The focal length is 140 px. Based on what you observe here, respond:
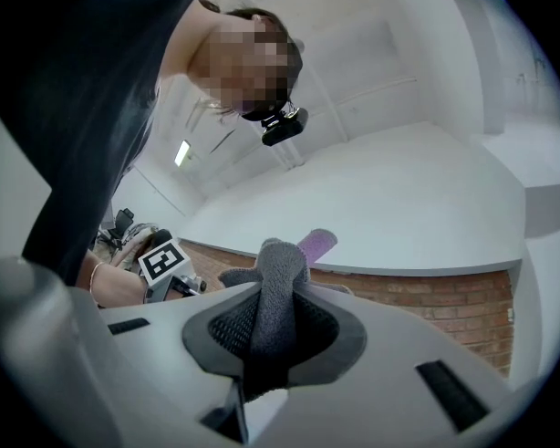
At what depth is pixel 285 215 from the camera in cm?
126.7

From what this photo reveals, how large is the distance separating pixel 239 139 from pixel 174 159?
2.343 meters

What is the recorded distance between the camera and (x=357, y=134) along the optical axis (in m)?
1.458

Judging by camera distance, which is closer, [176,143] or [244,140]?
[244,140]

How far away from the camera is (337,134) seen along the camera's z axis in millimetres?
1556

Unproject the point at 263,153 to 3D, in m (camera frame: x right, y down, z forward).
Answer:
(-0.304, -1.263, 2.275)

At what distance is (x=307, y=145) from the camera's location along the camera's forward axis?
6.099 ft

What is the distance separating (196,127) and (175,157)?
1555 mm

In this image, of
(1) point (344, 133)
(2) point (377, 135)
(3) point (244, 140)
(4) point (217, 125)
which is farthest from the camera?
(3) point (244, 140)

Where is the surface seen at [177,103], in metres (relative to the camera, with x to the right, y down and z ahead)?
(-1.955, -2.255, 1.660)

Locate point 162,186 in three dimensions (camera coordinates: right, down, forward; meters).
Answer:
(-3.543, -1.085, 3.290)

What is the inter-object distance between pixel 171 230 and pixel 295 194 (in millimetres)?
4225

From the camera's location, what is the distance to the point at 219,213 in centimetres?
252.5

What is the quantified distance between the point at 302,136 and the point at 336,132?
492 millimetres

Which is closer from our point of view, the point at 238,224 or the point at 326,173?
the point at 326,173

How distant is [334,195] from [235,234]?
114.7 cm

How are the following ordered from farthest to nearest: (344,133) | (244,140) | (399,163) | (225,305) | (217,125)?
(244,140) > (217,125) > (344,133) > (399,163) > (225,305)

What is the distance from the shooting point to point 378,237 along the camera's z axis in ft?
2.099

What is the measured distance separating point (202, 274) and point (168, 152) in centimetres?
361.0

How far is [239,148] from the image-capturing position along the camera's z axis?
2362 mm

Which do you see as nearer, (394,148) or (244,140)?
(394,148)

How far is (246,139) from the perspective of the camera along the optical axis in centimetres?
214.3

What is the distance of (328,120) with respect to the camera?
1.464m
